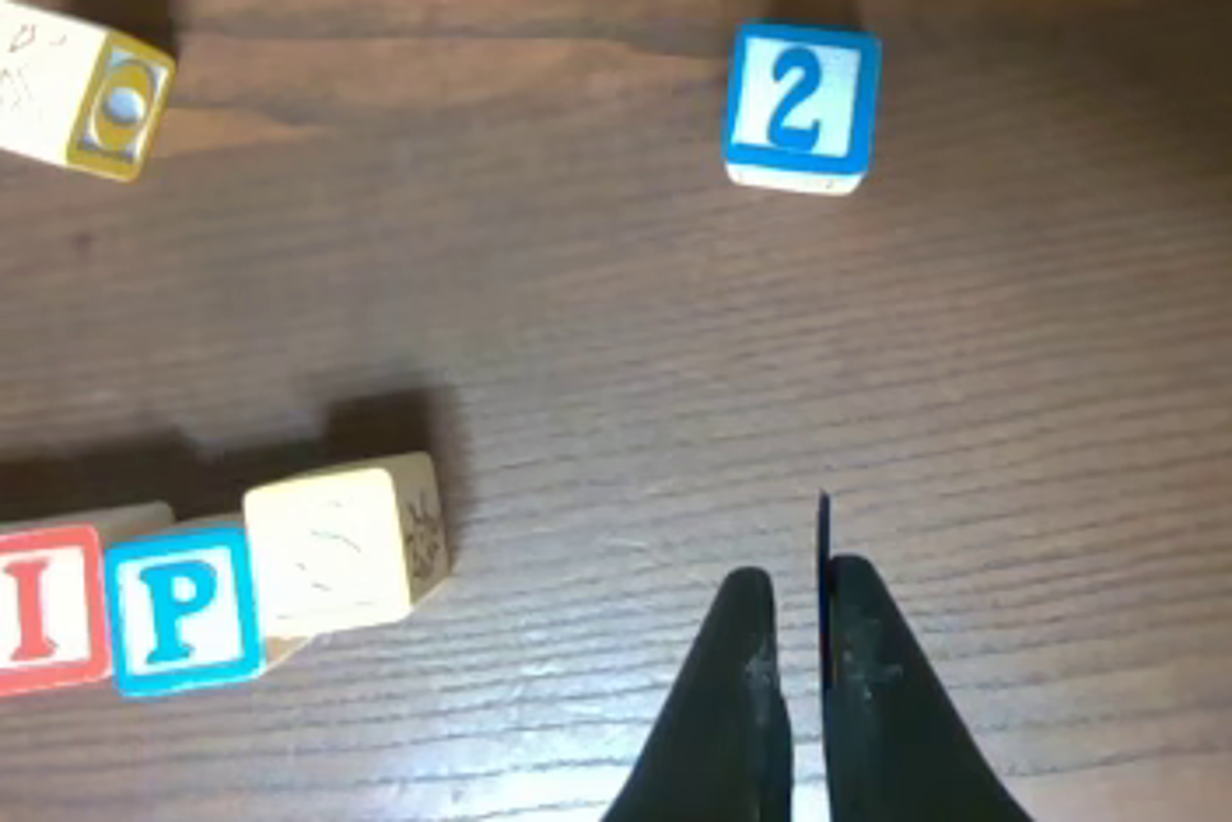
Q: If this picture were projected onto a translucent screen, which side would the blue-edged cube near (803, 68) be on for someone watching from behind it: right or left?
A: left
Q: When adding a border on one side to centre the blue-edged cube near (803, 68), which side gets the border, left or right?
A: right
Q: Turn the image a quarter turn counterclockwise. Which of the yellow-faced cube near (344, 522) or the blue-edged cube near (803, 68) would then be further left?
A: the blue-edged cube
